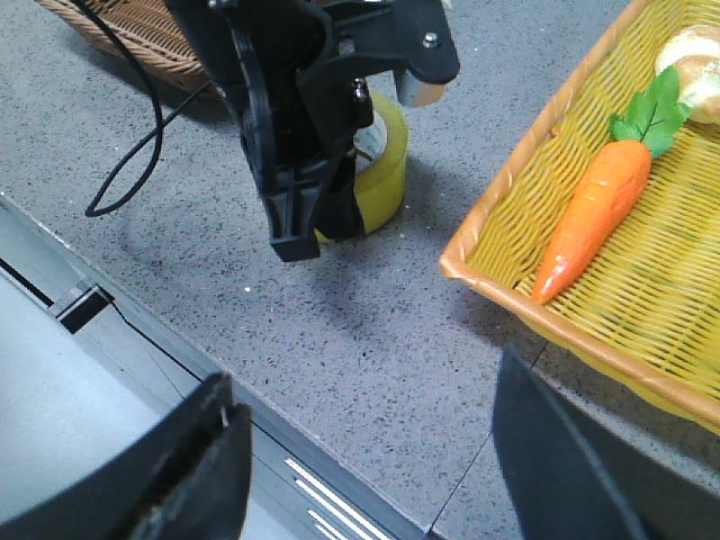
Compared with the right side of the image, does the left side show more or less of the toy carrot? less
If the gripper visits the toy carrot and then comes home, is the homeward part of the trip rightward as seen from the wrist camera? no
